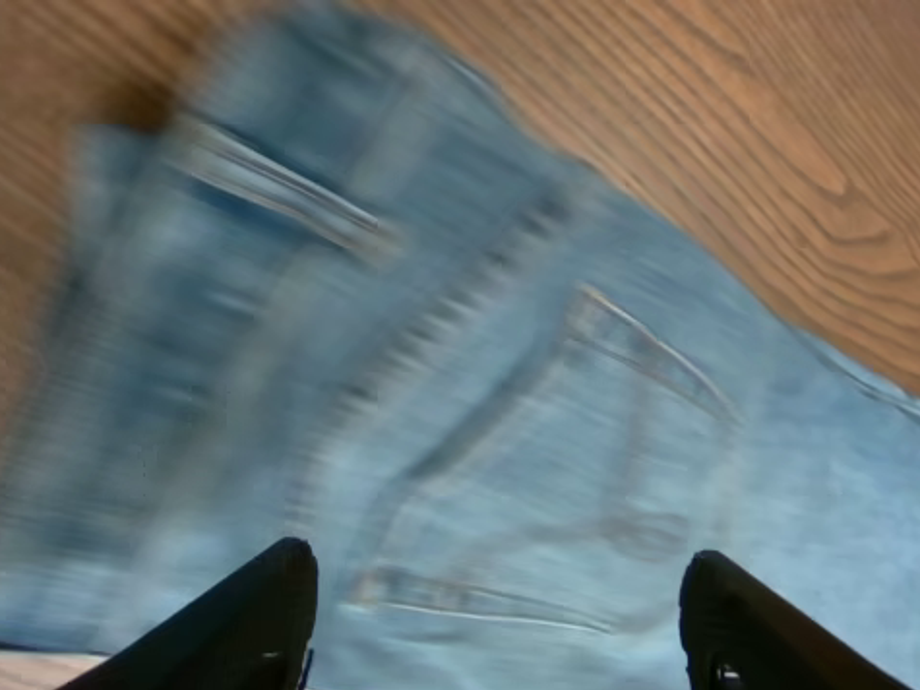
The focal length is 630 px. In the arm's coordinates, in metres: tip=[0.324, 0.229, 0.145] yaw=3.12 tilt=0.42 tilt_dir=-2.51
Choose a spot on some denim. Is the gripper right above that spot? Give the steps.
Denim: at (405, 357)
Going straight down, the gripper lands at: (361, 359)
Error right in the image ≈ 0.017 m
Error up in the image ≈ -0.001 m
Image right, in the arm's axes = (cos(yaw), sin(yaw)) = (cos(3.12), sin(3.12)) = (-1.000, 0.022)
Image up, in the arm's axes = (-sin(yaw), cos(yaw)) = (-0.022, -1.000)
Move = error right * image right + error up * image up = 0.017 * (-1.000, 0.022) + (-0.001) * (-0.022, -1.000) = (-0.017, 0.001) m
New position = tip + move = (0.324, 0.229) + (-0.017, 0.001) = (0.307, 0.230) m
Distance to move = sqrt((-0.017)^2 + 0.001^2) = 0.017 m
Lined up (within 0.02 m)? 0.017 < 0.02, so yes
